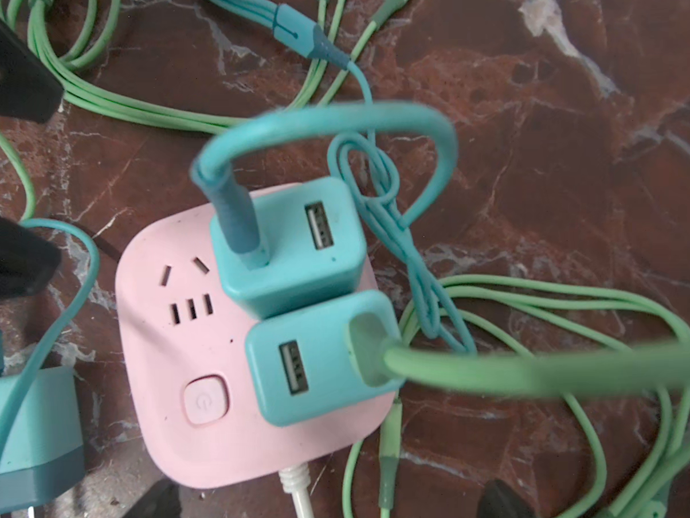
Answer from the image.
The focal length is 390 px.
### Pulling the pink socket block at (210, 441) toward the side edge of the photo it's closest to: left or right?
left

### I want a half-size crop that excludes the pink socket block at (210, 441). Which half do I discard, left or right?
left

